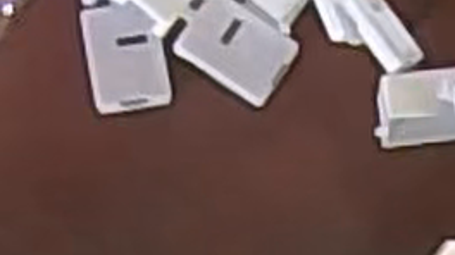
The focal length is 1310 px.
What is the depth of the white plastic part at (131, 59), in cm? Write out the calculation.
Edge pixels: (113, 3), (133, 113)
Physical span ≈ 2.9 cm
Span in the image = √((133 − 113)² + (113 − 3)²) = 112 px
Depth = focal length × physical span ÷ span in the image = 1310 × 2.9 ÷ 112 = 33.9 cm
